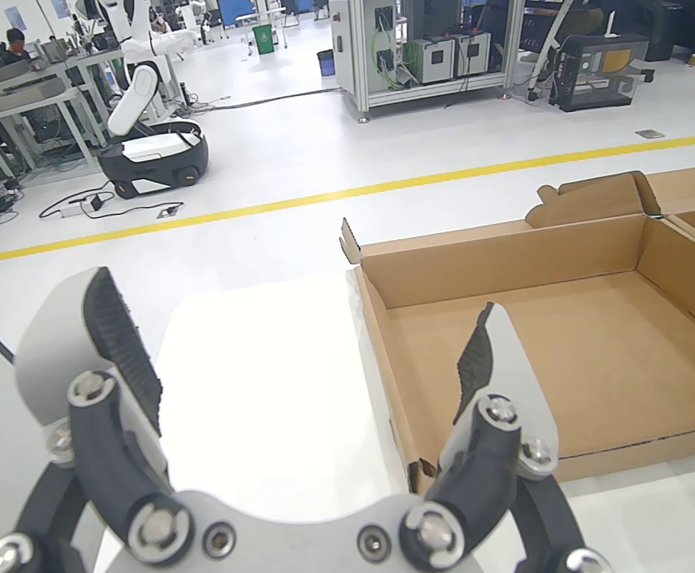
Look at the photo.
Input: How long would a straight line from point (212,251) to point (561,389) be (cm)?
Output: 169.9 centimeters
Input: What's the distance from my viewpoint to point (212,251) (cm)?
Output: 177.1 centimeters
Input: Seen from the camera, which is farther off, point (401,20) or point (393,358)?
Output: point (401,20)
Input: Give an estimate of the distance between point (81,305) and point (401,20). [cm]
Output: 357.2 centimeters
